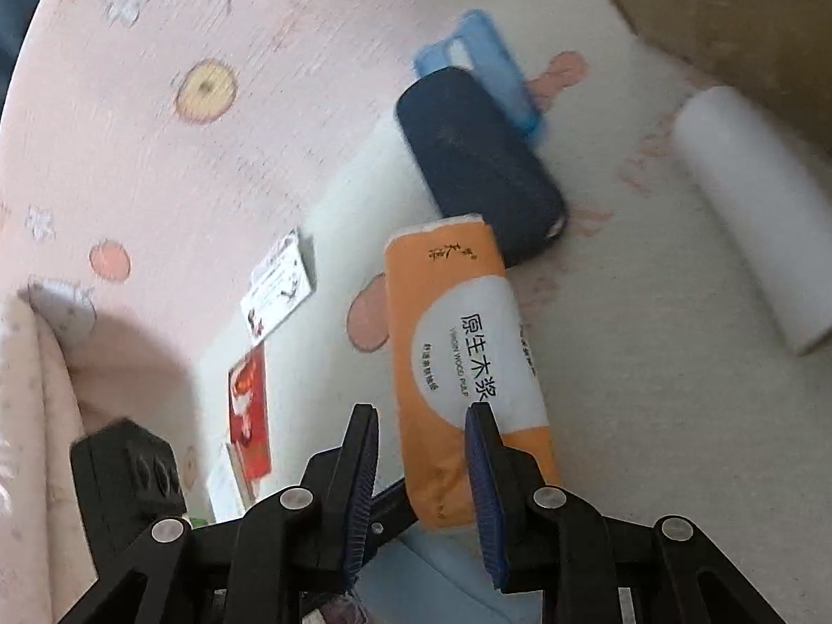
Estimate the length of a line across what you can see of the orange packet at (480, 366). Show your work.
True size ≈ 4.4 cm
Edge pixels: (394, 383), (531, 357)
Size in the image = √((531 − 394)² + (383 − 357)²) = 139 px
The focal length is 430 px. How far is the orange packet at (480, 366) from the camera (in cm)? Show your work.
Distance = focal length × true size / size in the image = 430 × 4.4 / 139 = 13.6 cm
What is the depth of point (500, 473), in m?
0.087
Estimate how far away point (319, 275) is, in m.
0.354
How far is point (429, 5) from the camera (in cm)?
30.7
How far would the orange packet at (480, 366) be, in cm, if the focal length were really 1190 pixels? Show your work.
Distance = focal length × true size / size in the image = 1190 × 4.4 / 139 = 37.7 cm
